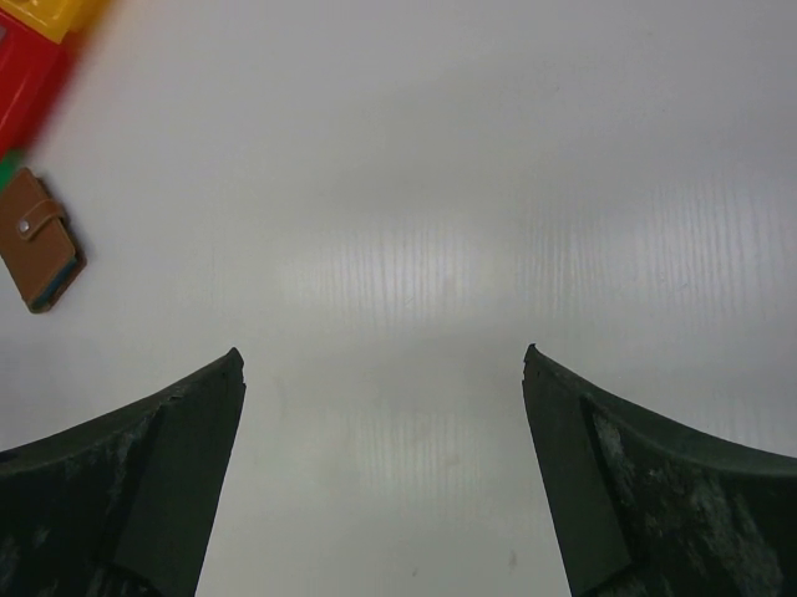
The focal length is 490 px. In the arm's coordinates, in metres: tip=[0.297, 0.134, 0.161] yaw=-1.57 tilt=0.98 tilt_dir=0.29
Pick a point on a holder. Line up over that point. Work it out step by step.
Holder: pixel (37, 255)
Going straight down, the gripper lands at: (488, 346)
Offset right in the picture ≈ -0.376 m
Offset up in the picture ≈ 0.074 m
Picture right, in the arm's axes = (cos(yaw), sin(yaw)) = (cos(-1.57), sin(-1.57)) = (0.001, -1.000)
Picture up, in the arm's axes = (-sin(yaw), cos(yaw)) = (1.000, 0.001)
Move = offset right · picture right + offset up · picture up = -0.376 · (0.001, -1.000) + 0.074 · (1.000, 0.001) = (0.074, 0.376) m
Goal = tip + move = (0.297, 0.134) + (0.074, 0.376) = (0.371, 0.510) m
Distance to move = √(0.074² + 0.376²) = 0.383 m
Lined up before moving (within 0.02 m)? 0.383 ≥ 0.02, so no
